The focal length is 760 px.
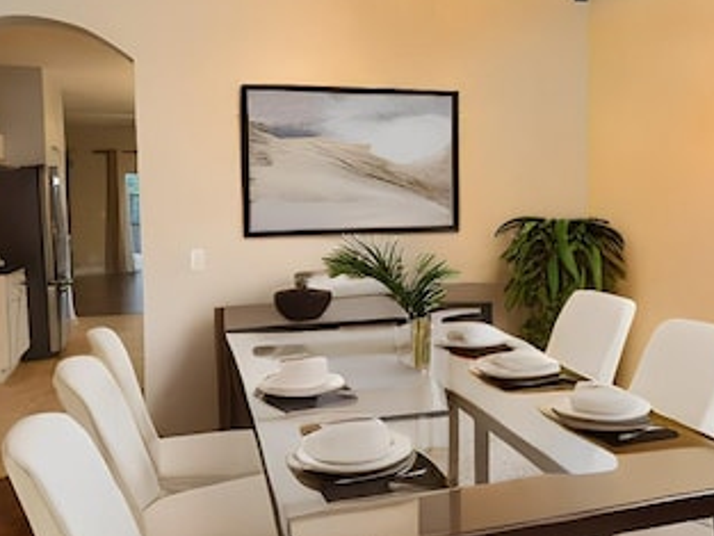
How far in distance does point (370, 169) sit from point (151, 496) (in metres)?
2.39

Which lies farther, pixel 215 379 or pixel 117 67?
pixel 117 67

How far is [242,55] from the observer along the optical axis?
395cm

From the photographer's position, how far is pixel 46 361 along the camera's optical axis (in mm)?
6568

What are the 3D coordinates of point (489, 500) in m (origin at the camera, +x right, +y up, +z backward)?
(0.25, -0.44, -1.43)

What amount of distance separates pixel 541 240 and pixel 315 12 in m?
1.75

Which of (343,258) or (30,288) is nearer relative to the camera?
(343,258)

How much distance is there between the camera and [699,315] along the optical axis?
3.67m

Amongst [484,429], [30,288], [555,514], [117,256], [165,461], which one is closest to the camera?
[555,514]

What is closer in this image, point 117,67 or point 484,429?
point 484,429

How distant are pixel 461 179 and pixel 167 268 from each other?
5.62 feet

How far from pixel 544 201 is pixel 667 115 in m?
0.91

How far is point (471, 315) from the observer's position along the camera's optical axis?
3823 millimetres

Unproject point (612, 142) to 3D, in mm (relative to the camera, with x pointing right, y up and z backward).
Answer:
(1466, 718, -4303)

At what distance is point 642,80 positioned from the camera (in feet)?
13.1

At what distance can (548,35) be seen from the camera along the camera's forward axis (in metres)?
4.43

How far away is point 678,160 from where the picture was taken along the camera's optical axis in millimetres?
3736

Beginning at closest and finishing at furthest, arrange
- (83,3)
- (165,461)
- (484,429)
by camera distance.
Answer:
(484,429), (165,461), (83,3)

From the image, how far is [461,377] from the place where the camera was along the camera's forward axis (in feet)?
7.47

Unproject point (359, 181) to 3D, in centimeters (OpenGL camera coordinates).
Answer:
(2, 48, -416)

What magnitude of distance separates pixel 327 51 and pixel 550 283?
5.74 feet

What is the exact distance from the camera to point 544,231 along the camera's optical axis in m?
4.24

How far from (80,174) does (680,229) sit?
437 inches
